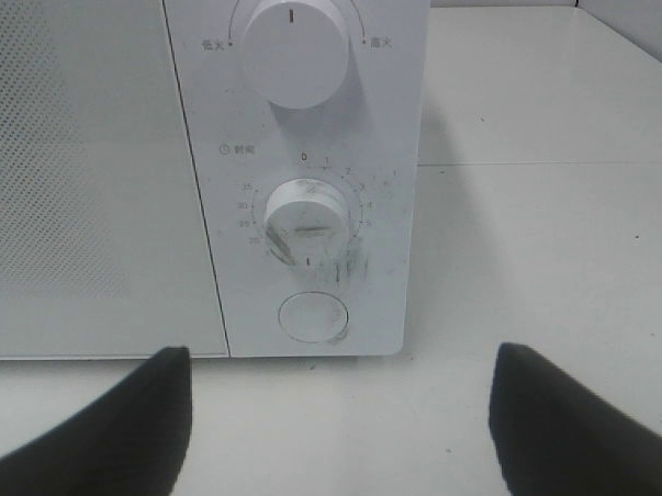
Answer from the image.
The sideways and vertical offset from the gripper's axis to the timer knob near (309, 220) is 1.1 centimeters to the left and 0.0 centimeters up.
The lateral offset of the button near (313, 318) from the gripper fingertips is 1.1 centimeters to the left.
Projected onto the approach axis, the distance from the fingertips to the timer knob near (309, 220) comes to 11.3 centimeters.
